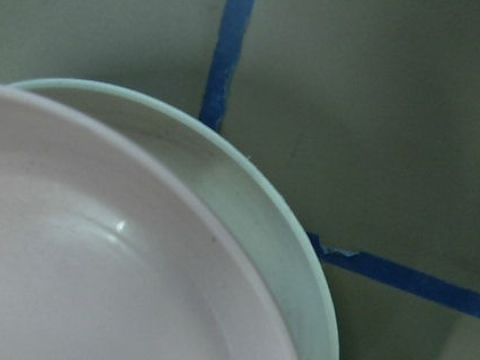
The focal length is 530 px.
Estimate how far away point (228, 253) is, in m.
0.156
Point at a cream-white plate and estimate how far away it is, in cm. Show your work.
Pixel: (249, 210)
Endpoints: (89, 80), (339, 344)
Span in the image = √((339 - 89)² + (344 - 80)²) = 364 px
Real span ≈ 12.8 cm
Depth = focal length × real span / span in the image = 530 × 12.8 / 364 = 18.6 cm
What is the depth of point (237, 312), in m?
0.165
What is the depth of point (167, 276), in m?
0.168
